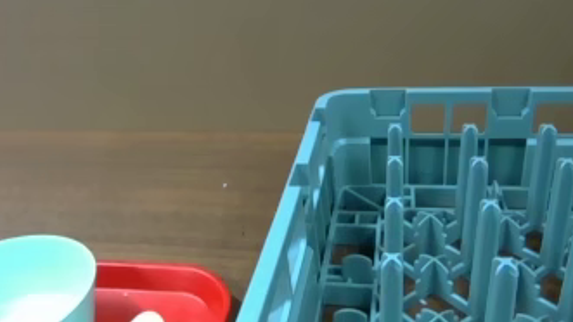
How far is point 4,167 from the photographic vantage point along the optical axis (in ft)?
2.062

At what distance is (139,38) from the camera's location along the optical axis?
644mm

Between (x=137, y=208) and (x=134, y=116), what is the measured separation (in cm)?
20.0

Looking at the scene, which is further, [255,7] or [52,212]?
[255,7]

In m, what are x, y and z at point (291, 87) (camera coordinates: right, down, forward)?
(0.006, -0.083, 0.631)

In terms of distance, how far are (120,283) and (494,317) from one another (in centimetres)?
26.2

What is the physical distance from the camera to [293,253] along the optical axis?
0.311 m

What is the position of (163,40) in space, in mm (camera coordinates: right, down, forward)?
(-139, -136, 639)

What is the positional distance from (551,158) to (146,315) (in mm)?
313

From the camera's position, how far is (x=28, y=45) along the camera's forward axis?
67.7 centimetres

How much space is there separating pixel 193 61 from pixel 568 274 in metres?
0.456

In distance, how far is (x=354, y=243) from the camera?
1.406ft

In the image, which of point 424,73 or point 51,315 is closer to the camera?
point 51,315

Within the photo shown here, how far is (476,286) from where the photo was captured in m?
0.336

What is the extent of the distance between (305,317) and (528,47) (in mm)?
396

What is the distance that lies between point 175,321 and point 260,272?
0.147m

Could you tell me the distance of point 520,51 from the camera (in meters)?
0.565

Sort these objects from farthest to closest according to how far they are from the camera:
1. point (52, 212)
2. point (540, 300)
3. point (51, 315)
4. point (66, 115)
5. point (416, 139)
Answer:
point (66, 115), point (52, 212), point (416, 139), point (51, 315), point (540, 300)

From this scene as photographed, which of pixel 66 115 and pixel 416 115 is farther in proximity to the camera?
pixel 66 115

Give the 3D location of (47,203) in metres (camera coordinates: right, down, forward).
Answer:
(-0.229, 0.041, 0.544)

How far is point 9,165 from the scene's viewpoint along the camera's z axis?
24.88 inches

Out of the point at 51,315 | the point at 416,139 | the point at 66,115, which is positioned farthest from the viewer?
the point at 66,115

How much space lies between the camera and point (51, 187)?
0.574 m
